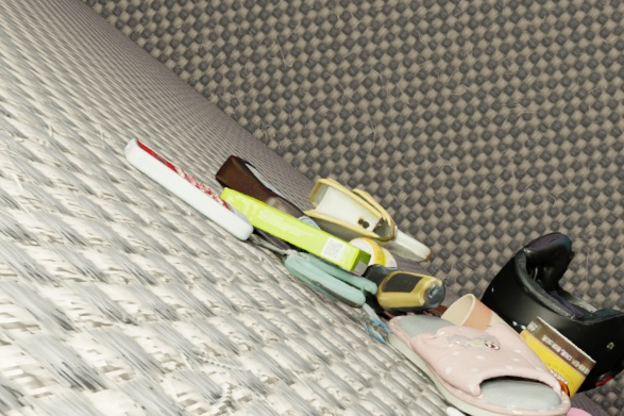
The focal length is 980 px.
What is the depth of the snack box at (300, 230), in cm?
102.6
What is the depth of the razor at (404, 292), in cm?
103.7
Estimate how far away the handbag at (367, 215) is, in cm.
128.8
